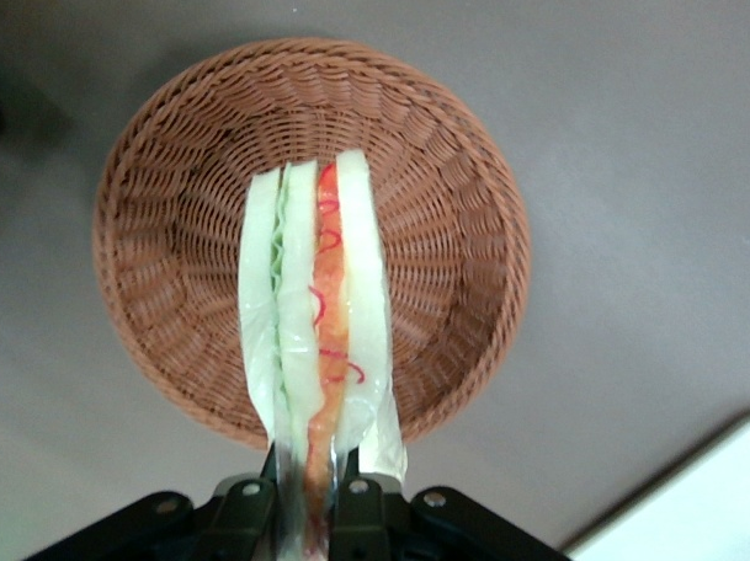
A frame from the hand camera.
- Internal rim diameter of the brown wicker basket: 268 mm
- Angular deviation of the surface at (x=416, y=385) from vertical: 29°
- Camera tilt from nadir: 19°
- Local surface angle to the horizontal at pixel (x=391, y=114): 61°
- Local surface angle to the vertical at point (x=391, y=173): 85°
